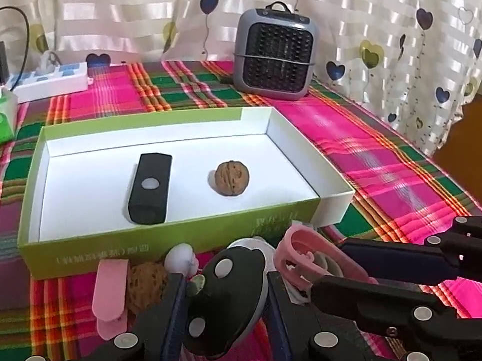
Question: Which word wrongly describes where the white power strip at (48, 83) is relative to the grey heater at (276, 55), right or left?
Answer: right

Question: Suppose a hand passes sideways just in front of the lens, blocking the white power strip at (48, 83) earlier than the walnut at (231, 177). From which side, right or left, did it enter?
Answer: left

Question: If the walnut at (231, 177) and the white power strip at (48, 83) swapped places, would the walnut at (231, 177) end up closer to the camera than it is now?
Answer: no

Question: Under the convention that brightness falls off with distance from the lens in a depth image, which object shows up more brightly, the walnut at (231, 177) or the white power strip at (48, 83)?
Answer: the walnut

